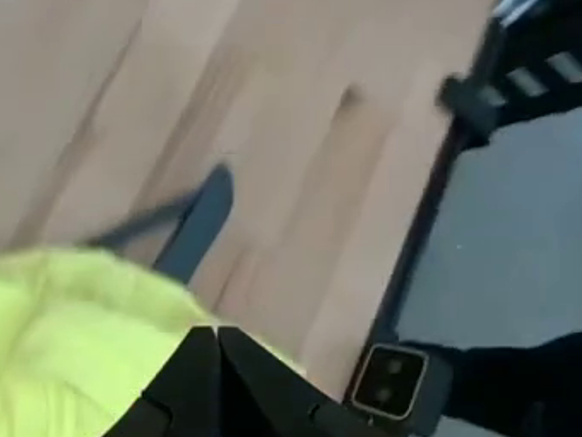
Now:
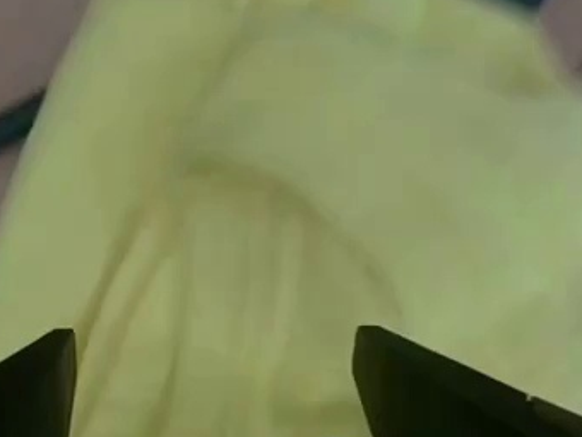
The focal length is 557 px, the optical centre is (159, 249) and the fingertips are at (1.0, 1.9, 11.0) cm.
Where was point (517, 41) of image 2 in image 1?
[177, 301]
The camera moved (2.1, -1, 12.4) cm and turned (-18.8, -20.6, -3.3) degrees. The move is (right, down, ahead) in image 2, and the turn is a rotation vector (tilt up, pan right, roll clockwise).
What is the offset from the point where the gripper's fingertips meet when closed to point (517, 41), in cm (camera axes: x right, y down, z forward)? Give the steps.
In image 1: (177, 301)
Lens distortion: small
Without the rotation = (177, 301) rotated by (18.8, 20.6, 3.3) degrees = (396, 118)
Parallax in x = 396 - 517 = -121 px
Pixels from centre = 396 - 159 = 237 px
Depth = (focal length * move right - pixels from centre * move ahead) / parallax = (557 * 2.1 - 237 * 12.4) / (-121) = (1169.7 - 2938.8) / (-121) = -1769.1 / (-121) = 14.6 cm
Right of the camera = (x - centre x) * depth / focal length = (517 - 159) * 14.6 / 557 = 9.4 cm
Down from the camera = (y - centre y) * depth / focal length = (41 - 249) * 14.6 / 557 = -5.5 cm
From the fingertips = (right, down, depth) - fingertips = (9.4, -5.5, 14.6) - (1.0, 1.9, 11.0) = (8.4, -7.4, 3.6) cm
Would closing now pinch that exact spot? no
